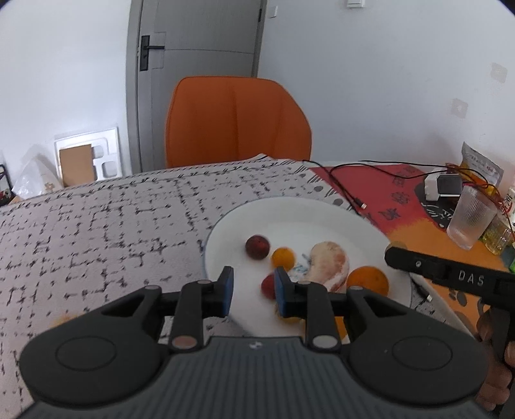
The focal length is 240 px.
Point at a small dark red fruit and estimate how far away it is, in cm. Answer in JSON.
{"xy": [256, 246], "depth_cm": 24.0}
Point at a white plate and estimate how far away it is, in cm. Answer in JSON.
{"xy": [294, 223], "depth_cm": 28.5}
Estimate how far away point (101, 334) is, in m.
0.054
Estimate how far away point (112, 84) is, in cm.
111.0
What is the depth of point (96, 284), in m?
0.190
